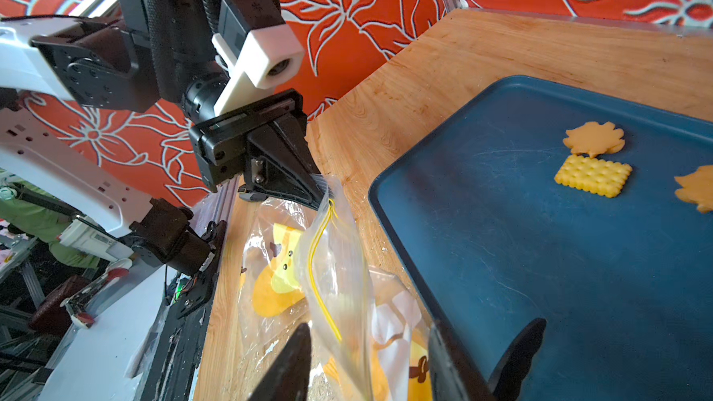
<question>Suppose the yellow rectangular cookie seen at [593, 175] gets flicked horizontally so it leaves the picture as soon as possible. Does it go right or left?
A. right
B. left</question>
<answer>A. right</answer>
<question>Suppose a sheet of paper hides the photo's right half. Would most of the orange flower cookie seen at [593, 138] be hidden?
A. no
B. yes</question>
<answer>B. yes</answer>
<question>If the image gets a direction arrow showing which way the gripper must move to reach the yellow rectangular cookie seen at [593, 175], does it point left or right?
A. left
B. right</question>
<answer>B. right</answer>
